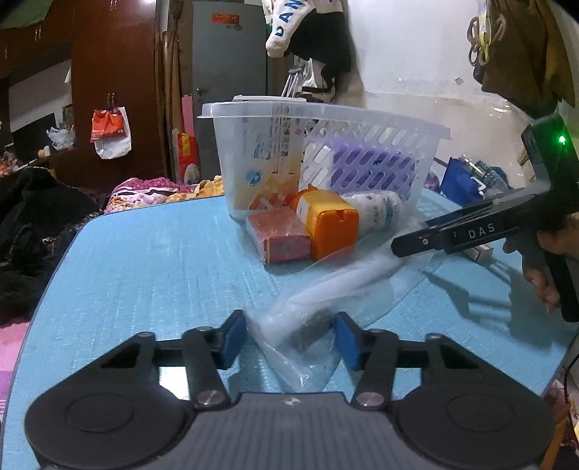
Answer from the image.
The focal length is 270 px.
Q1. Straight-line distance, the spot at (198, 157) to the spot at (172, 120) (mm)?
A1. About 465mm, straight-line.

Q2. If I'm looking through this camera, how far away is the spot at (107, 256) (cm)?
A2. The camera is 22.3cm from the spot at (107, 256).

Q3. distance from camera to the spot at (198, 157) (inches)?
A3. The depth is 94.1in.

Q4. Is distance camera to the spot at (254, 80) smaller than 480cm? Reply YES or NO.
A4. YES

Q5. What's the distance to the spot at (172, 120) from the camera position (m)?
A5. Depth: 2.106m.

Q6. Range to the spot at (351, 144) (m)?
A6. Looks like 0.254m.

